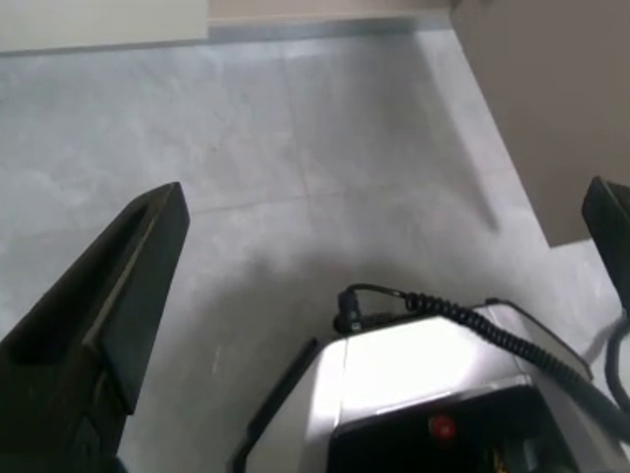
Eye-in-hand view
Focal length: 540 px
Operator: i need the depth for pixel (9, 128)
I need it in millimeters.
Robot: 784 mm.
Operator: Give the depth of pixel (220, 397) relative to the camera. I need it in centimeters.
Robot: Its depth is about 78.6 cm.
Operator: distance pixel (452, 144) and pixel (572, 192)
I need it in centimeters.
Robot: Roughly 28.0 cm in a straight line.
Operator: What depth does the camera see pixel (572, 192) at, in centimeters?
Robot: Looks like 68.7 cm.
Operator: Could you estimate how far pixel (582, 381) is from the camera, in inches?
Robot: The camera is 24.7 in from pixel (582, 381).
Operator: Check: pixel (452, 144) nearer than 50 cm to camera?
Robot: no
